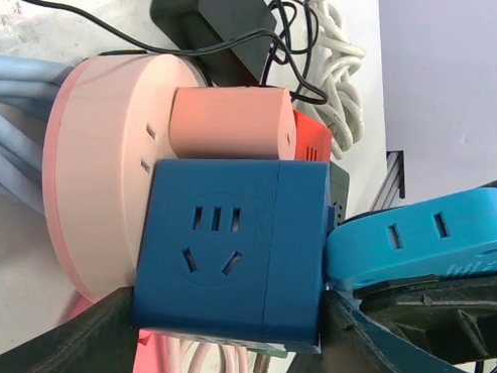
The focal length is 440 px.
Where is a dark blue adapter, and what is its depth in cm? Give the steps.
Position in the image: (228, 281)
Endpoints: (224, 343), (239, 160)
Size in pixels = √((239 − 224)² + (343 − 160)²) = 184 px
Actual size ≈ 5.8 cm
Distance = focal length × actual size ÷ size in pixels = 440 × 5.8 ÷ 184 = 13.9 cm
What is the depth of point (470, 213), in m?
0.118
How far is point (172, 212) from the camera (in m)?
0.139
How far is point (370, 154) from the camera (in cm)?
59.4
